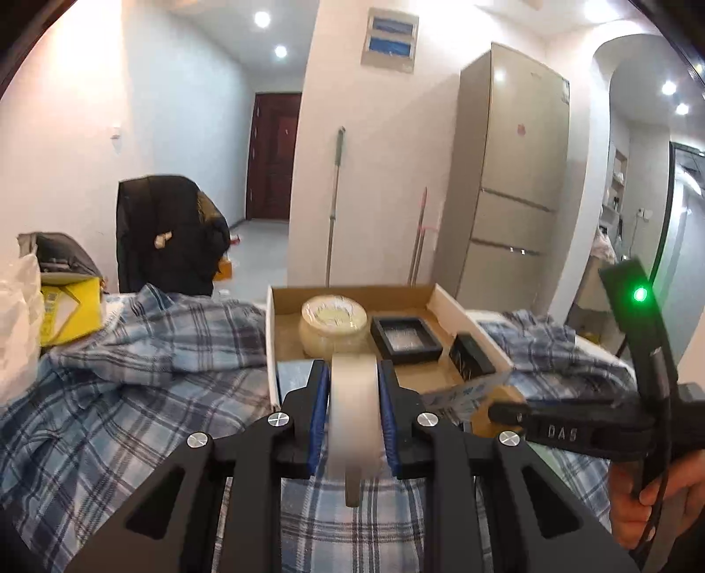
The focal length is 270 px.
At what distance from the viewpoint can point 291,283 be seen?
1.787 meters

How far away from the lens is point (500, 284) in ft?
4.218

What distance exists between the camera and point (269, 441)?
6.8 cm

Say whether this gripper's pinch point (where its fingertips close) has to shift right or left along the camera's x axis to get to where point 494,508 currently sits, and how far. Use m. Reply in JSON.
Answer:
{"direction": "right", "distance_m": 0.039}

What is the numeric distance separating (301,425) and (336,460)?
0.028m

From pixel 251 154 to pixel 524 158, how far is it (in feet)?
12.917

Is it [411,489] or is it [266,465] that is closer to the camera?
[266,465]

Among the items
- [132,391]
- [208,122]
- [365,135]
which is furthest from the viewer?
[208,122]

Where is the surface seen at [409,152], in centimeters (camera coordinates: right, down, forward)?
(34.1, -86.6, 143.0)

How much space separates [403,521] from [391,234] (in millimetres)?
1619

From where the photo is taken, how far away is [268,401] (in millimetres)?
227

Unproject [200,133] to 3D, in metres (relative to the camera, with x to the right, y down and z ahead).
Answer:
(-1.603, -1.735, 2.139)

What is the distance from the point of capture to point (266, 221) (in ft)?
13.509

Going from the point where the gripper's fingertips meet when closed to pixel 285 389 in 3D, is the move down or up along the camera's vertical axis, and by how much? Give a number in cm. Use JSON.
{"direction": "down", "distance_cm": 4.3}

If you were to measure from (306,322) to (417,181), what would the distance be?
59.26 inches

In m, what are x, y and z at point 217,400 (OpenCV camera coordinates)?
(-0.122, 0.093, 0.210)

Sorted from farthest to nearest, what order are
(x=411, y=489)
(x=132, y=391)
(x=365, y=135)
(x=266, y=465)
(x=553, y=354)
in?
1. (x=365, y=135)
2. (x=553, y=354)
3. (x=132, y=391)
4. (x=411, y=489)
5. (x=266, y=465)

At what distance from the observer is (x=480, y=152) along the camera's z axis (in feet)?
3.457

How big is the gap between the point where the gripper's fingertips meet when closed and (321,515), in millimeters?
114

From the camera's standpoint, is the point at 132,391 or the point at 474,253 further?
the point at 474,253

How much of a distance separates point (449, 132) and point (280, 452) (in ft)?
5.861

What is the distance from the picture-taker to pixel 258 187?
12.740 ft

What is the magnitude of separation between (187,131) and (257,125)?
1.889m

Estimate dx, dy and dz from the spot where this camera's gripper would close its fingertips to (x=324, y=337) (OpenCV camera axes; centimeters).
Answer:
(-2.7, 0.4, 13.1)

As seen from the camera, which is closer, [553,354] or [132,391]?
[132,391]

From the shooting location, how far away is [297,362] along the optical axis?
0.249m

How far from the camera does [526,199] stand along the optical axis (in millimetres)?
1074
